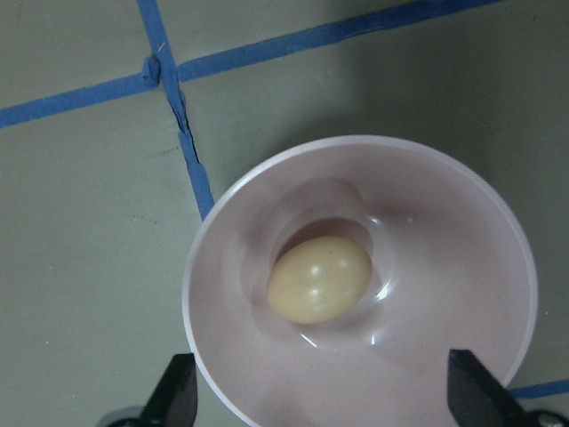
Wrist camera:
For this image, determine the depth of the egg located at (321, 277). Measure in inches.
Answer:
Its depth is about 8.1 in.
